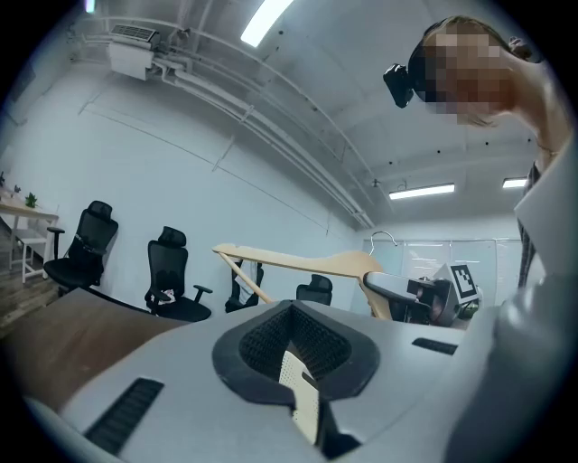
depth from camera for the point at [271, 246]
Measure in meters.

2.13

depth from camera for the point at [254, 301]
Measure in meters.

1.74

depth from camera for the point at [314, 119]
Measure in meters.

2.11

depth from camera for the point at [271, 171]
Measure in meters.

2.21

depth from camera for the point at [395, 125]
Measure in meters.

1.66

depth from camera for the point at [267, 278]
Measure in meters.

2.04

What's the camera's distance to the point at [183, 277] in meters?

1.32

